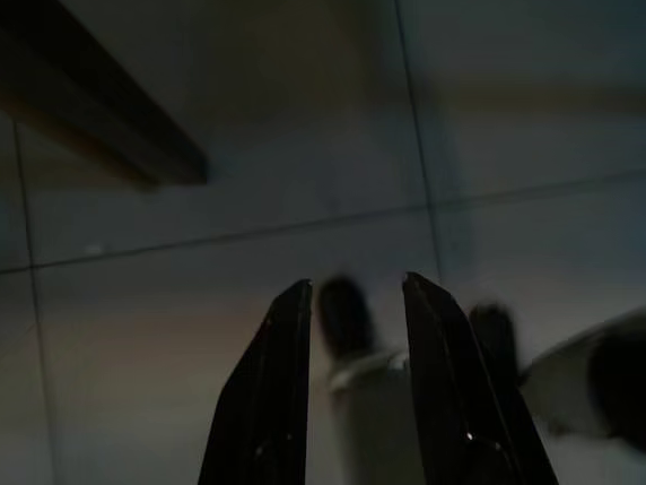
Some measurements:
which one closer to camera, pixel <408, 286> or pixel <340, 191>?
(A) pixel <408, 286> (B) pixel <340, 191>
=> A
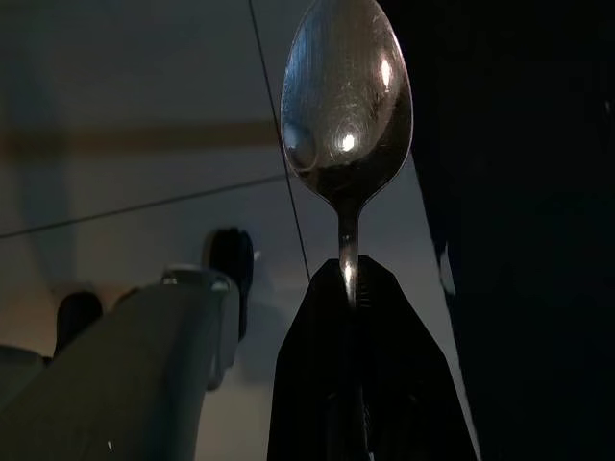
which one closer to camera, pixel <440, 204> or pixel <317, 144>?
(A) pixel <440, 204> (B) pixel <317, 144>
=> B
